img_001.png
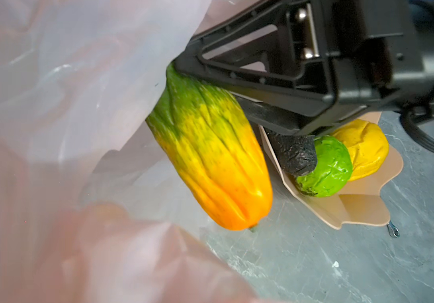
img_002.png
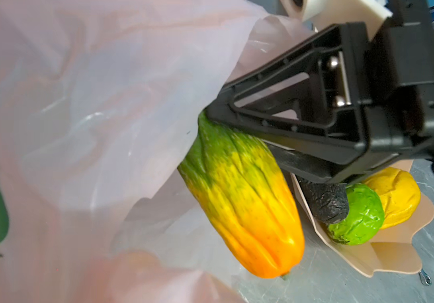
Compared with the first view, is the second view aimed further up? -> yes
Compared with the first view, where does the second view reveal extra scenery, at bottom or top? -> top
